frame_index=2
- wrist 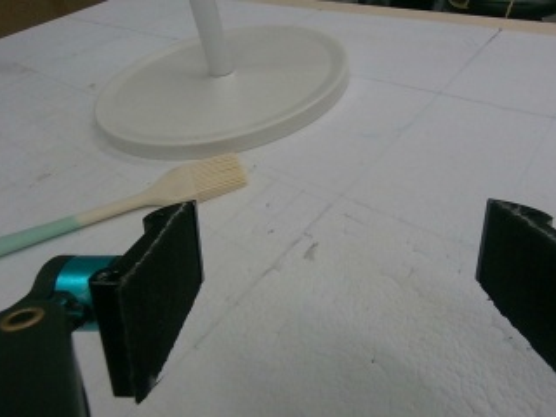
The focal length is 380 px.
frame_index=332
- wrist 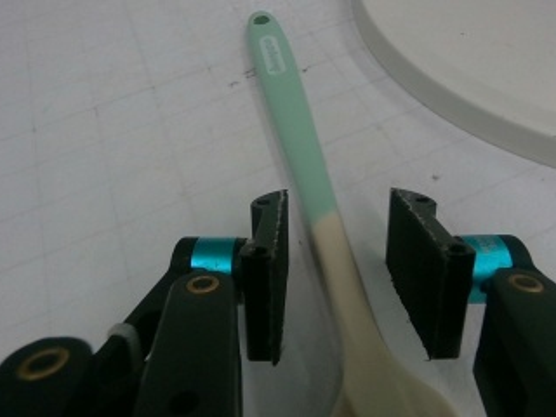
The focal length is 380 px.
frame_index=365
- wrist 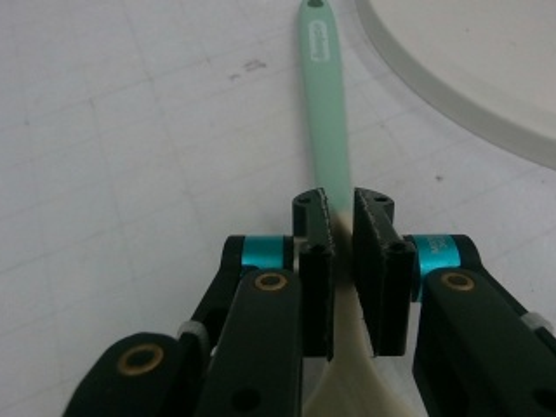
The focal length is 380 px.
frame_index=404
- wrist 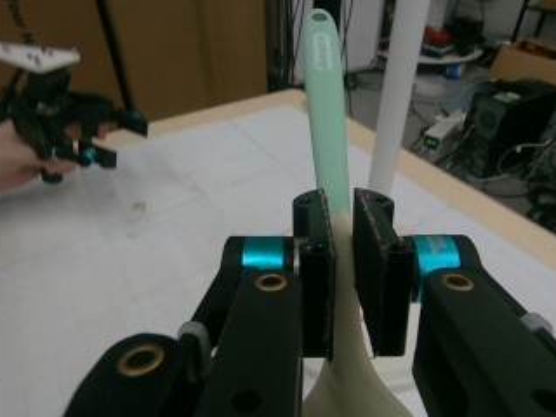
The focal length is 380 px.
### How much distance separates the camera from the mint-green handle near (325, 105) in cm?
12.2 centimetres.

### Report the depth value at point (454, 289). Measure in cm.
6.3 centimetres.

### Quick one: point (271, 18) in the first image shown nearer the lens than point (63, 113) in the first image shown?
No.

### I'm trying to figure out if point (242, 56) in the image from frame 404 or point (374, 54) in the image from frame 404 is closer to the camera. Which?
Point (242, 56) in the image from frame 404.

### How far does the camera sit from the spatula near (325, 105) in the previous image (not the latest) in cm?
13.4 centimetres.

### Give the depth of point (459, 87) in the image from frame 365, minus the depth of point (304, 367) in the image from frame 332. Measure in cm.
2.5 centimetres.

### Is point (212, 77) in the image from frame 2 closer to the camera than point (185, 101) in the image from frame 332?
No.

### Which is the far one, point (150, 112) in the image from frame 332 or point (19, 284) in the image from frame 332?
Point (150, 112) in the image from frame 332.

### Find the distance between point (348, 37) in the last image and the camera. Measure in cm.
231.5 centimetres.

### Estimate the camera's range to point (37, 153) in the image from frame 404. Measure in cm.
40.5 centimetres.

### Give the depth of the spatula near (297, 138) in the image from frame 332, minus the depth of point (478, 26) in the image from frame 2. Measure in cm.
-20.0 centimetres.

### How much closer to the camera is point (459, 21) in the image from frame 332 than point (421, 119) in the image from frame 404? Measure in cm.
200.4 centimetres.

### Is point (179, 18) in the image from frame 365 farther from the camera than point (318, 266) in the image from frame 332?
Yes.

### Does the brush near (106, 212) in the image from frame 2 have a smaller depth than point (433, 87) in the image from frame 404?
Yes.

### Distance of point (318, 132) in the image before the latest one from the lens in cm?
12.9 centimetres.

